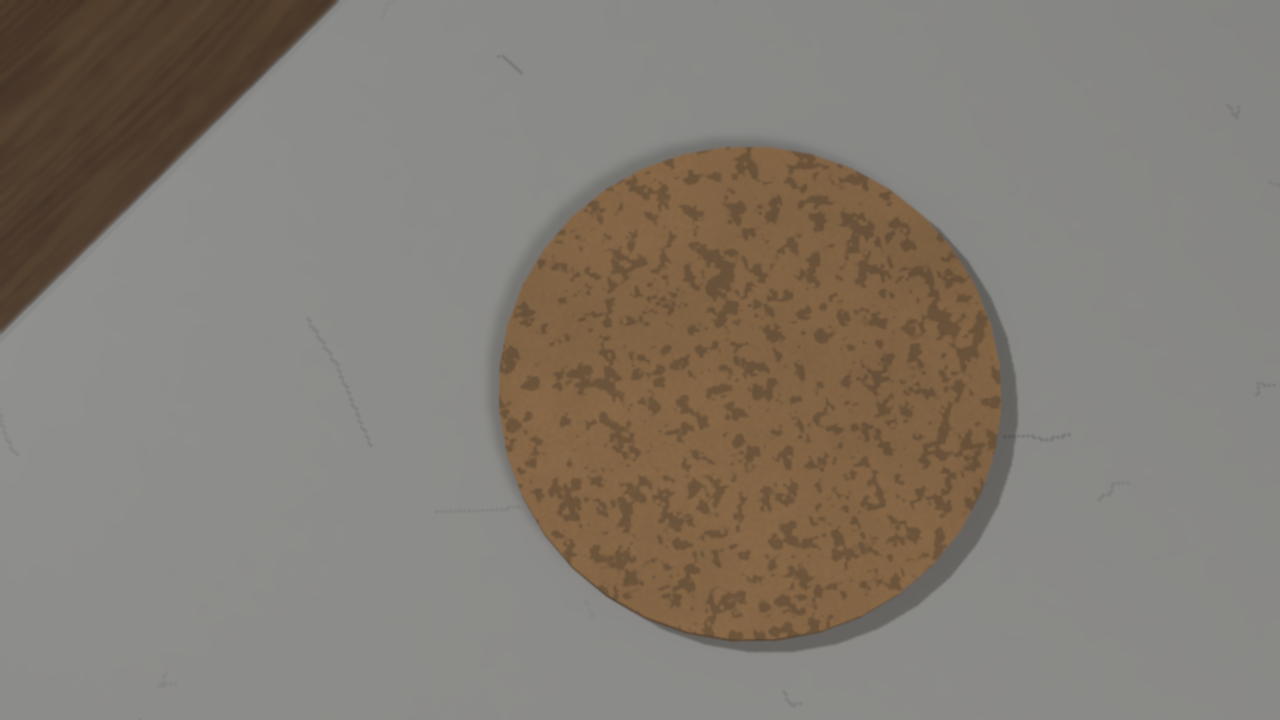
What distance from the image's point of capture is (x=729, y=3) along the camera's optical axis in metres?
0.48

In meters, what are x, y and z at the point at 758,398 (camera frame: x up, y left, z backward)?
(-0.007, -0.022, -0.456)

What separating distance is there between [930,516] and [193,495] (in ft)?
0.45

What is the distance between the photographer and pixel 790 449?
0.45m

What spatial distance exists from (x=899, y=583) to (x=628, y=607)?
0.05 meters

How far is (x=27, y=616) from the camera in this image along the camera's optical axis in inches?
17.76

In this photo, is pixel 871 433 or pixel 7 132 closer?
pixel 871 433

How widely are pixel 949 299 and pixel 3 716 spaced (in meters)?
0.19

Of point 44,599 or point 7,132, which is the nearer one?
point 44,599

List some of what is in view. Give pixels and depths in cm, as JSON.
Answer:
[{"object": "coaster", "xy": [749, 393], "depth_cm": 45.6}]

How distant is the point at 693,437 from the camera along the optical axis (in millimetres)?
455

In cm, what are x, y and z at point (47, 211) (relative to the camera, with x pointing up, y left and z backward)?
(8.6, 34.3, -140.8)

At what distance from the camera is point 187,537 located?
17.89 inches

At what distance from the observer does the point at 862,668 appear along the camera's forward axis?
450 millimetres

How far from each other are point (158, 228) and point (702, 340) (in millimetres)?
107

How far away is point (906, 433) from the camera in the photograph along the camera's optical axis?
0.46 meters

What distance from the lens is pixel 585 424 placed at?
0.46m
